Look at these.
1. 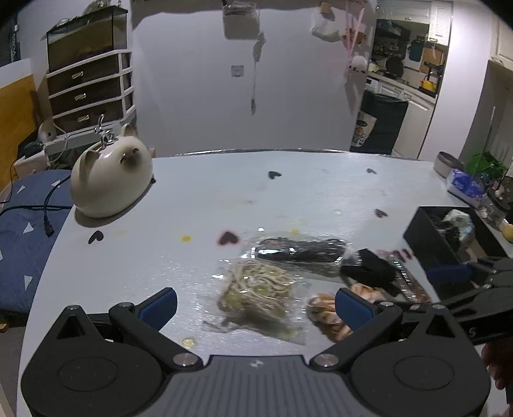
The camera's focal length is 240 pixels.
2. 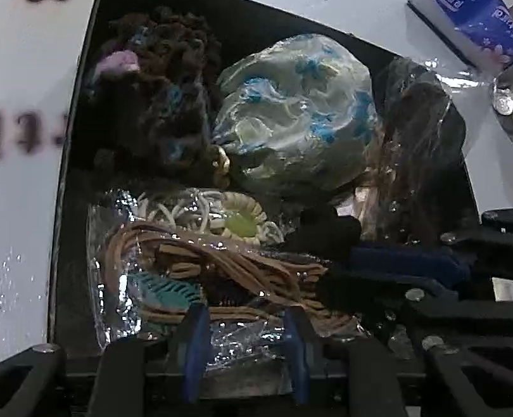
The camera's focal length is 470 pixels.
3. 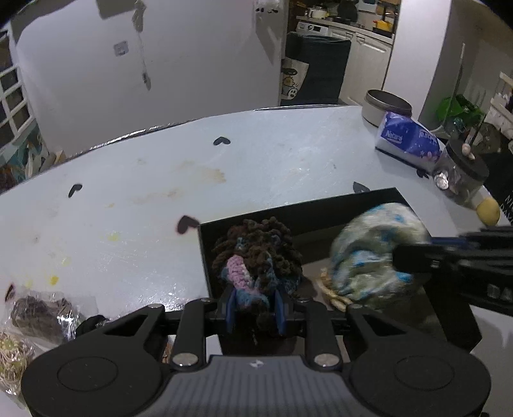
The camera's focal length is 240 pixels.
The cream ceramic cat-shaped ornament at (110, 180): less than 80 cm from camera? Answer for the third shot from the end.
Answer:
yes
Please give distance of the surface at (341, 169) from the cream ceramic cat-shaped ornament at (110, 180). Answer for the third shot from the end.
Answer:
My estimate is 47.9 cm.
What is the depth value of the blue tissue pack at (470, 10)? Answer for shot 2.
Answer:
Approximately 40.3 cm.
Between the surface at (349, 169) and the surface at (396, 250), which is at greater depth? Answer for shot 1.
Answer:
That would be the surface at (349, 169).
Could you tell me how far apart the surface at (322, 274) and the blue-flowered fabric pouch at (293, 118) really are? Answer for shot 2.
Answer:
roughly 7.9 cm
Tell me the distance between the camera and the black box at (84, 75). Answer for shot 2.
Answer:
16.1 cm.
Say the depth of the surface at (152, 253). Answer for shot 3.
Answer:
Roughly 24.3 cm.
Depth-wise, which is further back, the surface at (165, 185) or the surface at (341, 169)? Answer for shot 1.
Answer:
The surface at (341, 169) is deeper.
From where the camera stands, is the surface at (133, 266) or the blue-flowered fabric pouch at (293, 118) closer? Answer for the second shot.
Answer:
That would be the surface at (133, 266).
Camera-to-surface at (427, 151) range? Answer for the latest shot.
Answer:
I'd estimate 31.7 cm.
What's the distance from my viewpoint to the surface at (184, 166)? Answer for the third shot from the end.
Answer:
Around 48.6 cm.
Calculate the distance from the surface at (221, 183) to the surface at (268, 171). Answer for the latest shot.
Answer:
My estimate is 6.7 cm.
